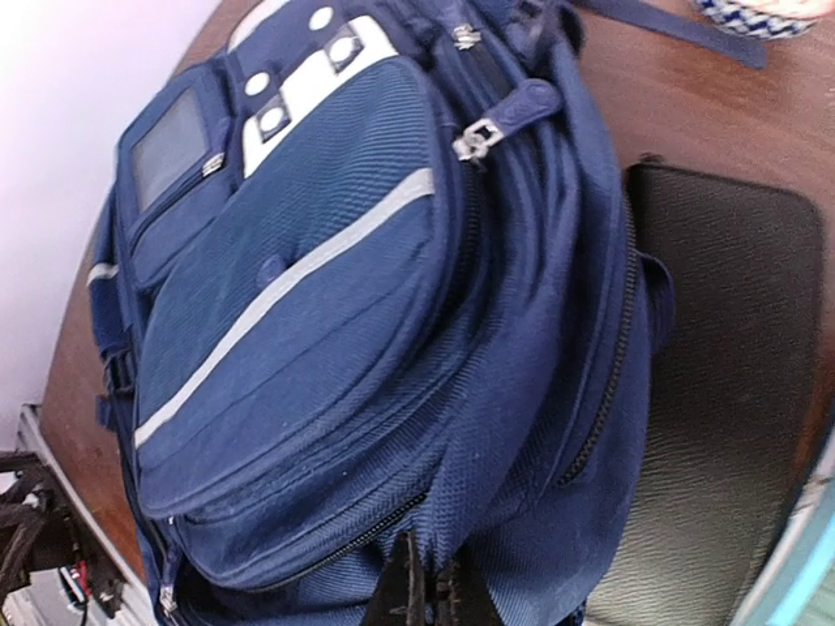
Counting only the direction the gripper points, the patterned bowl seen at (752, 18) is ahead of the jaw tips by 15.5cm.
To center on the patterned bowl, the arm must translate right.
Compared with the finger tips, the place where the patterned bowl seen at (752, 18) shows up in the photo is higher.
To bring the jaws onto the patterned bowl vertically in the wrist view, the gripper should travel 17.3cm up.
